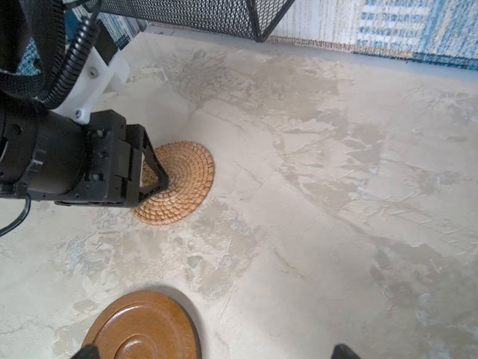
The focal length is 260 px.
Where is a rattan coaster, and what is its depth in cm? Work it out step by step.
Pixel: (184, 158)
Edge pixels: (162, 224), (193, 142)
Span in pixels = √((193 − 162)² + (224 − 142)²) = 88 px
Physical span ≈ 10.3 cm
Distance from the camera = focal length × physical span ÷ span in pixels = 260 × 10.3 ÷ 88 = 30.4 cm
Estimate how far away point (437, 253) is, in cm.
18.8
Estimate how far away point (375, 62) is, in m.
0.295
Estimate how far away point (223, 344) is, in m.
0.204
